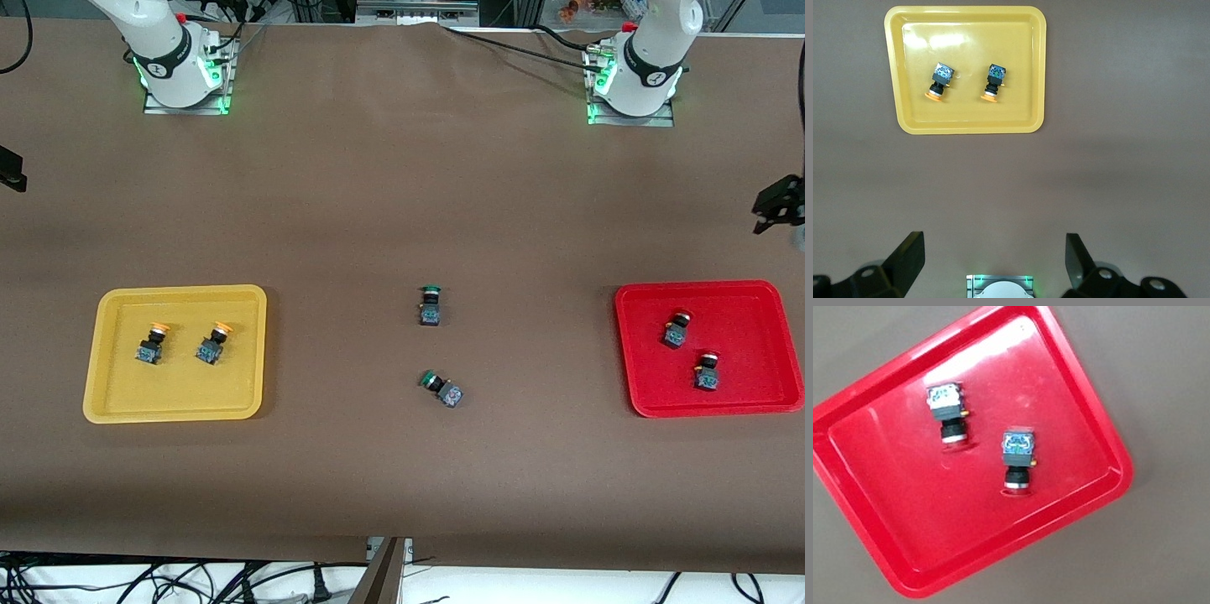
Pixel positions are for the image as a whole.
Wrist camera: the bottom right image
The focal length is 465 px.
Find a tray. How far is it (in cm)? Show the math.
Pixel: (894, 536)
Edges: (845, 517), (1088, 380)
Span in the image = √((1088 − 845)² + (517 − 380)²) = 279 px
Physical span ≈ 33.0 cm
Depth = focal length × physical span / span in the image = 465 × 33.0 / 279 = 55.0 cm
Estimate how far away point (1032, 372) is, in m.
0.541
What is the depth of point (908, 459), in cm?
56.5
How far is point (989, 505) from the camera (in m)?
0.573
